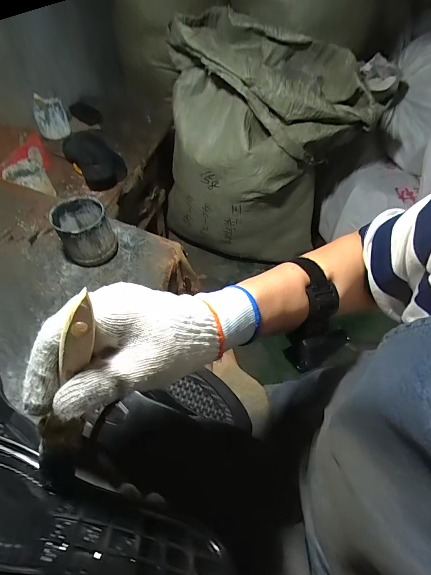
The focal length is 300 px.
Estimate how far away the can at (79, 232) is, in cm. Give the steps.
Edge pixels: (69, 199), (100, 265)
True size ≈ 13.2 cm
Size in the image = √((100 − 69)² + (265 − 199)²) = 73 px
Distance from the camera = focal length × true size ÷ size in the image = 300 × 13.2 ÷ 73 = 54.2 cm
